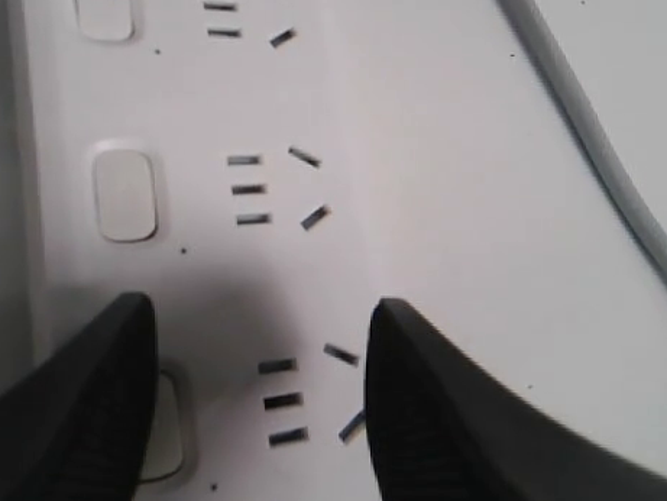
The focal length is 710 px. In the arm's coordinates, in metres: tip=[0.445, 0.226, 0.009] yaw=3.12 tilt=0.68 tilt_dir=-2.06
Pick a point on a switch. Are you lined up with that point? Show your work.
Switch: at (170, 427)
Spot straight below the gripper: (244, 386)
Error right in the picture ≈ -0.014 m
Error up in the picture ≈ -0.006 m
Picture right, in the arm's axes = (cos(yaw), sin(yaw)) = (cos(3.12), sin(3.12)) = (-1.000, 0.022)
Picture up, in the arm's axes = (-sin(yaw), cos(yaw)) = (-0.022, -1.000)
Move = error right × picture right + error up × picture up = -0.014 × (-1.000, 0.022) + (-0.006) × (-0.022, -1.000) = (0.014, 0.006) m
New position = tip + move = (0.445, 0.226) + (0.014, 0.006) = (0.459, 0.232) m
Distance to move = √(0.014² + 0.006²) = 0.015 m
Lined up (within 0.02 m)? 0.015 < 0.02, so yes
